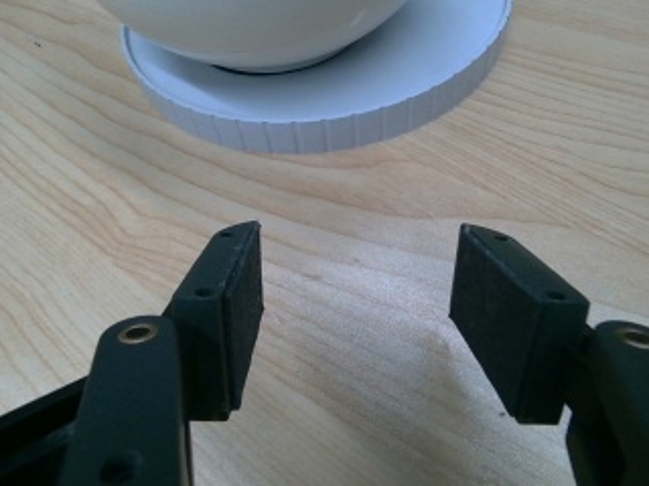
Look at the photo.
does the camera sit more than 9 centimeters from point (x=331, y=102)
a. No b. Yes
b
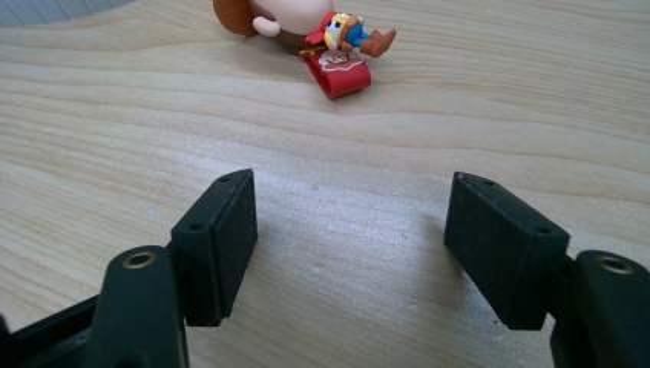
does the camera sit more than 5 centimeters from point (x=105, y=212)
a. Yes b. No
a
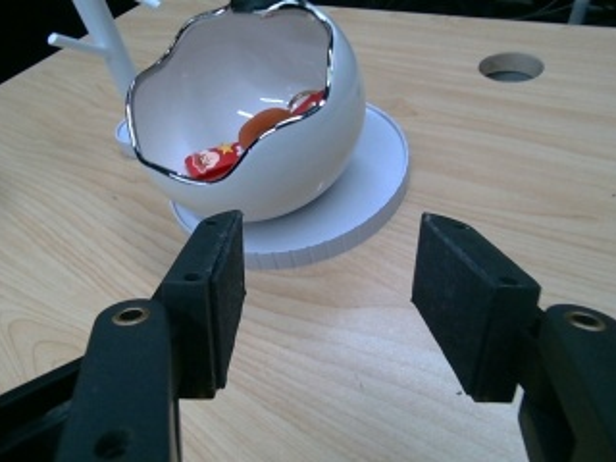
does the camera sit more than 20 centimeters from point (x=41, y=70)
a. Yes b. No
a
